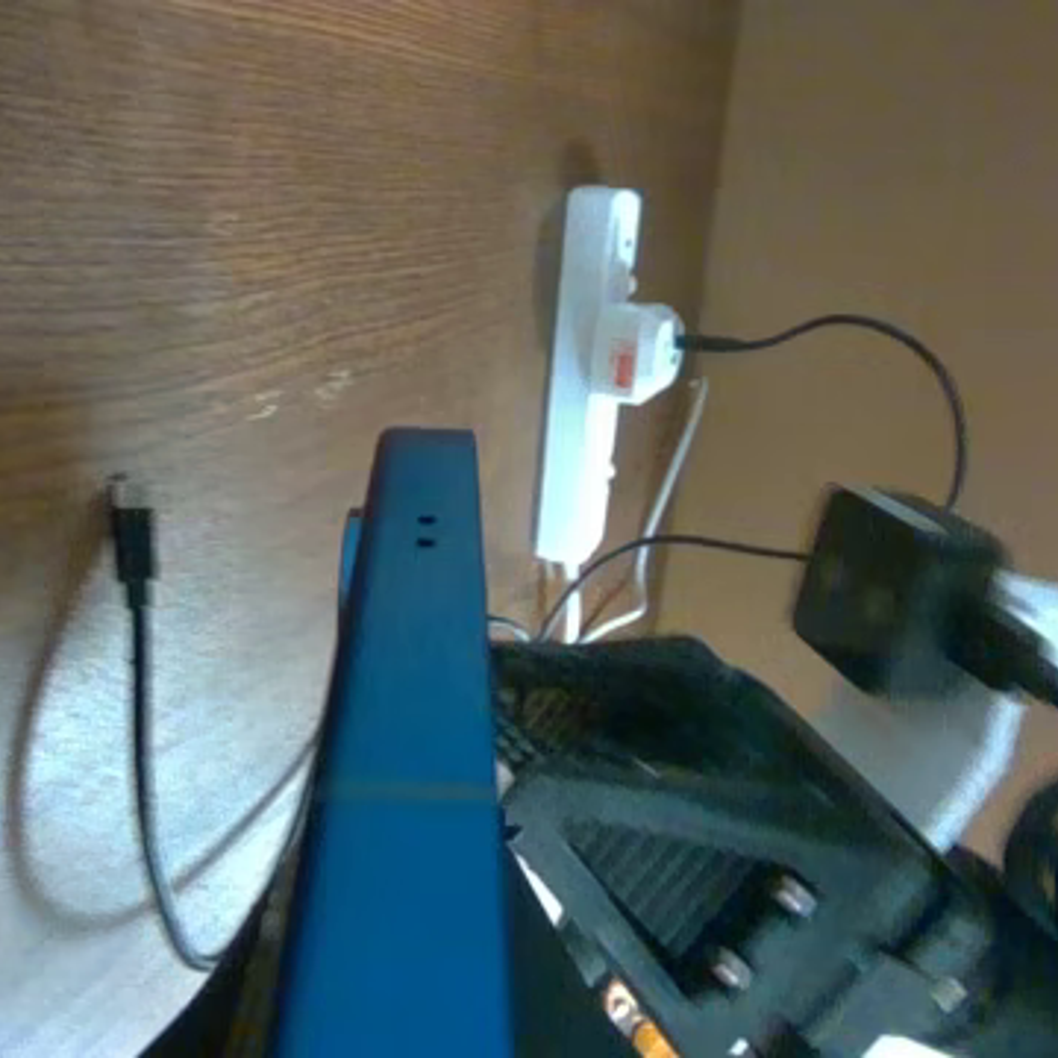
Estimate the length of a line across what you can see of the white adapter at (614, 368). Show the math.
Real size ≈ 20.4 cm
Edges: (596, 550), (633, 191)
Size in pixels = √((633 − 596)² + (550 − 191)²) = 361 px
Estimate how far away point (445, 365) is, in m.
0.398
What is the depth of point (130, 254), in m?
0.229
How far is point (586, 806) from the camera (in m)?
0.193
